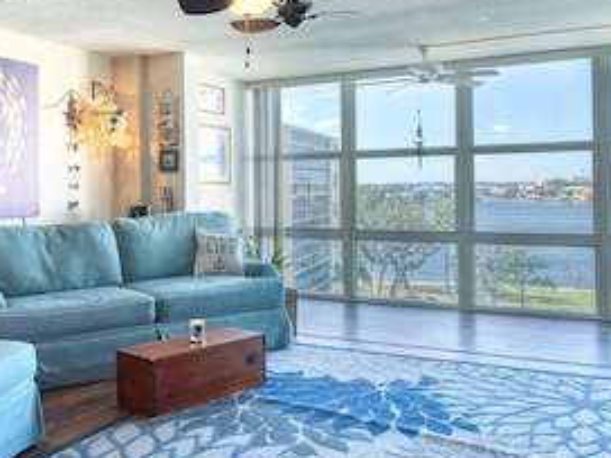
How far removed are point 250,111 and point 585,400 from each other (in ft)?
15.3

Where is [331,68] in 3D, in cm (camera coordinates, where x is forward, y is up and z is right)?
(688, 161, 22)

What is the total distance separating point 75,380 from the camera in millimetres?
4069

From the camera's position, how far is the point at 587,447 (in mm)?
3310

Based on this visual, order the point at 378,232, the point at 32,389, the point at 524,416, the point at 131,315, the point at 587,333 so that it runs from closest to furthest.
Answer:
the point at 32,389, the point at 524,416, the point at 131,315, the point at 587,333, the point at 378,232

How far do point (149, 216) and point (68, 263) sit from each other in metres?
1.13

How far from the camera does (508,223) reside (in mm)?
6690

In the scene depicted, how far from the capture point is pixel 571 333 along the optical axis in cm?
584

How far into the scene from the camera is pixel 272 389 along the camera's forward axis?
4.04 metres

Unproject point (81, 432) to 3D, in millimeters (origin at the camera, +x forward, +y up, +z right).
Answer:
(3273, -1009, -1118)

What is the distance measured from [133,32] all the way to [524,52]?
3506 millimetres

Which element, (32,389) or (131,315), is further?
(131,315)

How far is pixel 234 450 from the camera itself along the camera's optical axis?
3124 mm

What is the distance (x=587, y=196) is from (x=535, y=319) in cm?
118

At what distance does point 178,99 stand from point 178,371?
120 inches

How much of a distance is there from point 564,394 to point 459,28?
283 cm

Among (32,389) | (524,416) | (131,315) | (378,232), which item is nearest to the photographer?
(32,389)

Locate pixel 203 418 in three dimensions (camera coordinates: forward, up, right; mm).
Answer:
(3511, -983, -545)

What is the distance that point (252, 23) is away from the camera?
3864 mm

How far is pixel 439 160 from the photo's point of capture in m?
6.90

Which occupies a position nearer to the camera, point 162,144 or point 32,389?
point 32,389

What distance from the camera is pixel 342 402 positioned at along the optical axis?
382cm

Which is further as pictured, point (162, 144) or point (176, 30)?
point (162, 144)
